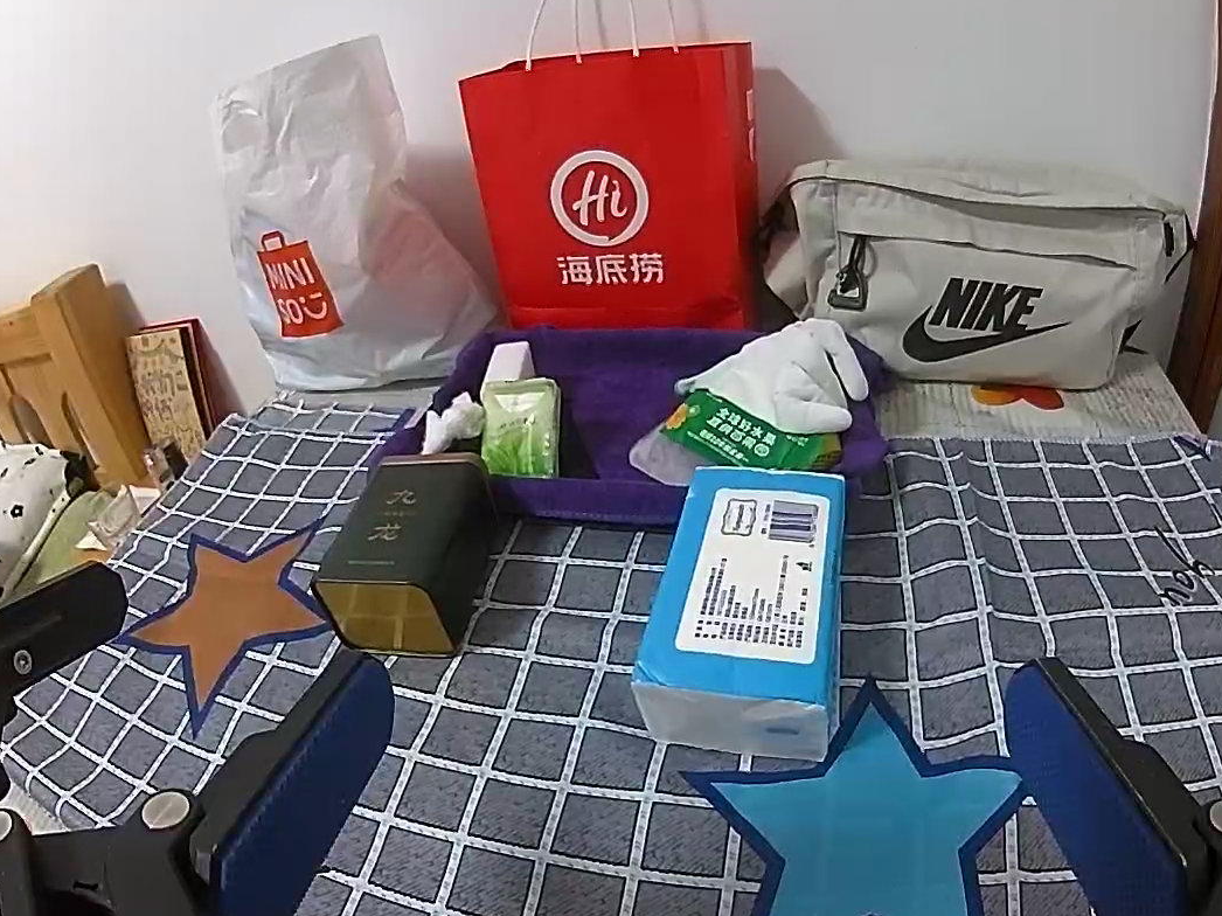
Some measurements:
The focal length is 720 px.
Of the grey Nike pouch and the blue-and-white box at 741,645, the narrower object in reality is the blue-and-white box.
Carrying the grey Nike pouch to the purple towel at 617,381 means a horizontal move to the left in the frame.
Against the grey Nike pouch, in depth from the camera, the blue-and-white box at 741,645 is closer.
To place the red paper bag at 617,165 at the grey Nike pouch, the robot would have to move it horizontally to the right in the image.
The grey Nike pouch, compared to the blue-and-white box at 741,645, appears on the right side in the image.
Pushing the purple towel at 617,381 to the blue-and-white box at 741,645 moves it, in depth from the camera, closer
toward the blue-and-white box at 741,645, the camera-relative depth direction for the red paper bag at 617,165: closer
